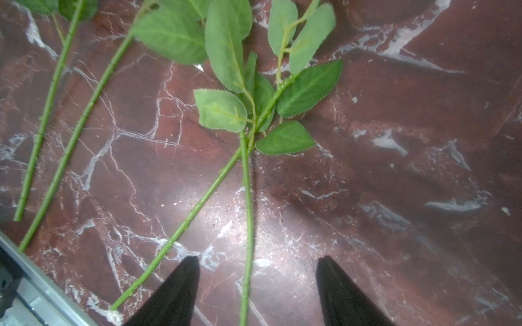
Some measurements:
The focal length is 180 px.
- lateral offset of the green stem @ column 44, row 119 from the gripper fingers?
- Maybe 26.5 cm left.
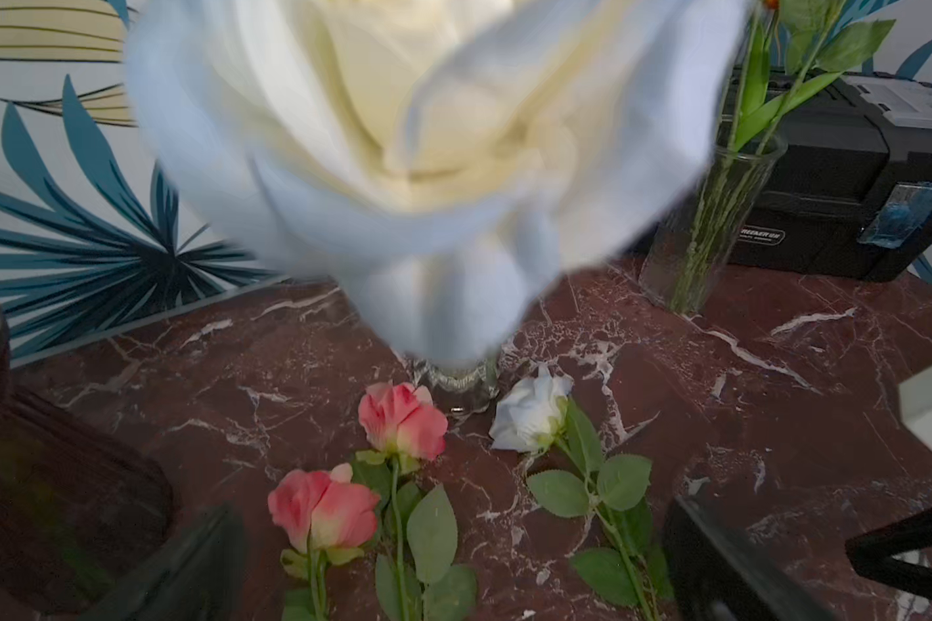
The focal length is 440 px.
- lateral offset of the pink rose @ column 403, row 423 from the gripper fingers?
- Maybe 4.2 cm left.
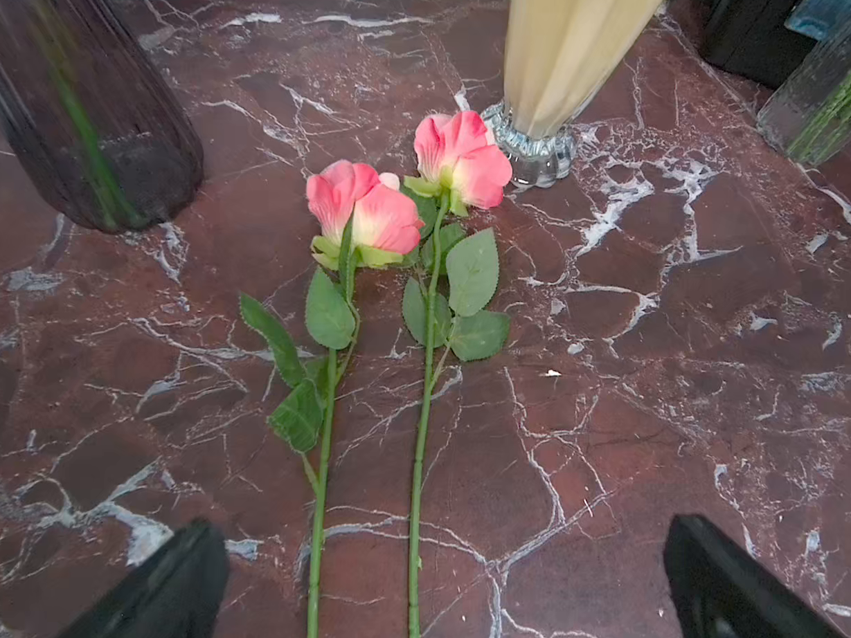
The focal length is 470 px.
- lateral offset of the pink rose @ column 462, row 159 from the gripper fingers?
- Maybe 1.3 cm right.
